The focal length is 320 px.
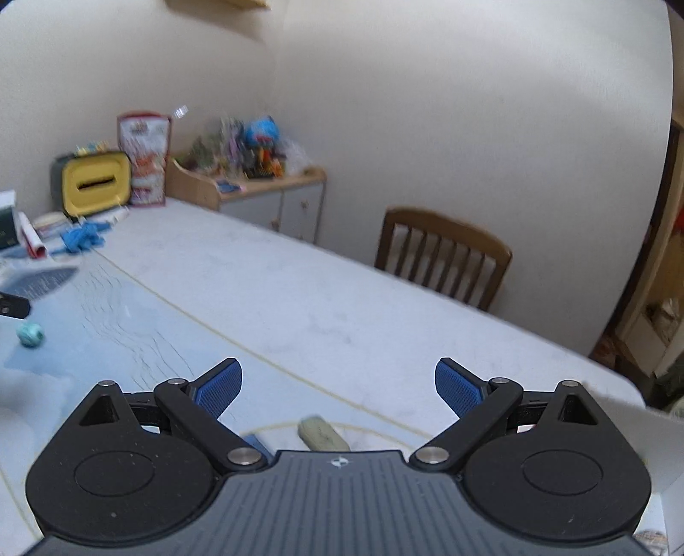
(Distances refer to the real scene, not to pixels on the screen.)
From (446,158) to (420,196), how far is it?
6.73 inches

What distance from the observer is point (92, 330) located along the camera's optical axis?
289mm

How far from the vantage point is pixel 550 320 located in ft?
3.409

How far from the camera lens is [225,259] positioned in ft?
1.665

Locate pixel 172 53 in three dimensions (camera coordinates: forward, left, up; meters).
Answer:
(0.686, 0.519, 0.723)

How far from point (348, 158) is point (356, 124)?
0.138m

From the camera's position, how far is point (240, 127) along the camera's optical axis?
1072 millimetres

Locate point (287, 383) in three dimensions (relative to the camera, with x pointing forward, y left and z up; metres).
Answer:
(0.301, 0.052, -0.095)

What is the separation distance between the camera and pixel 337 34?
38.16 inches

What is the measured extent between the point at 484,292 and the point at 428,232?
274 millimetres

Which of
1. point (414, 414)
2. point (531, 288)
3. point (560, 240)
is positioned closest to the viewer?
point (414, 414)

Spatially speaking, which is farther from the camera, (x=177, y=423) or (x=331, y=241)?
(x=331, y=241)

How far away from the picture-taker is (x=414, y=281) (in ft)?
3.721

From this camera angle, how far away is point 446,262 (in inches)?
41.76

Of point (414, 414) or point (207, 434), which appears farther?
point (414, 414)

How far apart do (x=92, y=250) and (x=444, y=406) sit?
23.65 inches

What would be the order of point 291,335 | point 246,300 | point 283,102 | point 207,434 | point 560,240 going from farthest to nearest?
point 283,102
point 560,240
point 246,300
point 291,335
point 207,434

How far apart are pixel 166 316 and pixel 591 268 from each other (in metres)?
1.271

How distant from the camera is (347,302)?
457 millimetres

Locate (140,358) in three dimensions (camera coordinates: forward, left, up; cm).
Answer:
(28.0, 20.7, -7.4)

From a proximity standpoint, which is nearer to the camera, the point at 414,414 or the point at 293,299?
the point at 414,414

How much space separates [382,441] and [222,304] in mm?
260

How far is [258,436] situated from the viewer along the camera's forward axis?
0.239 m
